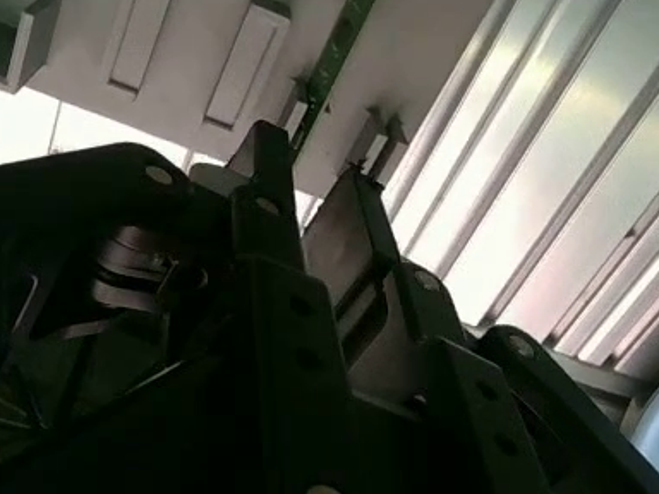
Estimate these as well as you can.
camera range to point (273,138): 5.7 inches
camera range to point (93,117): 11.7 inches
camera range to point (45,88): 11.1 inches
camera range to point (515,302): 14.7 inches
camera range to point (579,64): 11.9 inches
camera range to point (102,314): 4.1 inches
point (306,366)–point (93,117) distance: 9.9 inches
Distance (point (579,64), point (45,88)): 9.1 inches
